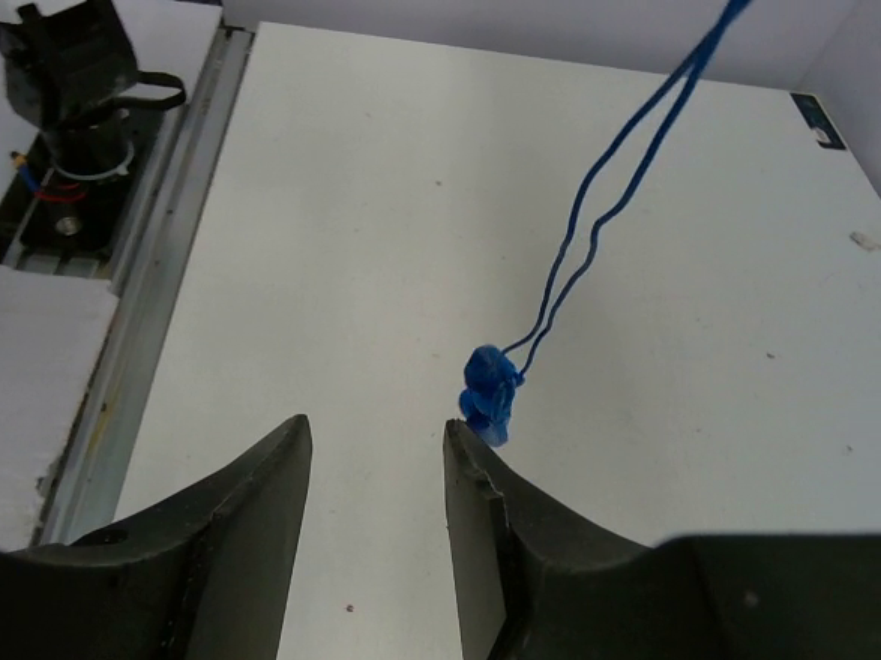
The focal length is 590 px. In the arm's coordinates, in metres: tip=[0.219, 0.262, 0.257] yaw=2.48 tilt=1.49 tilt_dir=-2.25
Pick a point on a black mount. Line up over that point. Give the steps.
Black mount: at (69, 90)
Where the gripper would land: (325, 624)
Gap right in the picture ≈ -0.207 m
Gap up in the picture ≈ 0.317 m
Picture right, in the arm's axes = (cos(yaw), sin(yaw)) = (cos(2.48), sin(2.48)) = (-0.789, 0.614)
Picture up, in the arm's axes = (-sin(yaw), cos(yaw)) = (-0.614, -0.789)
Move = gap right · picture right + gap up · picture up = -0.207 · (-0.789, 0.614) + 0.317 · (-0.614, -0.789) = (-0.031, -0.377) m
Goal = tip + move = (0.219, 0.262) + (-0.031, -0.377) = (0.188, -0.115) m
Distance to move = √((-0.031)² + (-0.377)²) = 0.378 m
Already lined up (within 0.02 m)? 0.378 ≥ 0.02, so no
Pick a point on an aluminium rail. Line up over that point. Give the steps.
Aluminium rail: at (146, 285)
Where the gripper would land: (325, 624)
Gap right in the picture ≈ -0.160 m
Gap up in the picture ≈ 0.247 m
Picture right, in the arm's axes = (cos(yaw), sin(yaw)) = (cos(2.48), sin(2.48)) = (-0.789, 0.614)
Picture up, in the arm's axes = (-sin(yaw), cos(yaw)) = (-0.614, -0.789)
Move = gap right · picture right + gap up · picture up = -0.160 · (-0.789, 0.614) + 0.247 · (-0.614, -0.789) = (-0.025, -0.293) m
Goal = tip + move = (0.219, 0.262) + (-0.025, -0.293) = (0.194, -0.031) m
Distance to move = √((-0.025)² + (-0.293)²) = 0.294 m
Already lined up (within 0.02 m)? 0.294 ≥ 0.02, so no
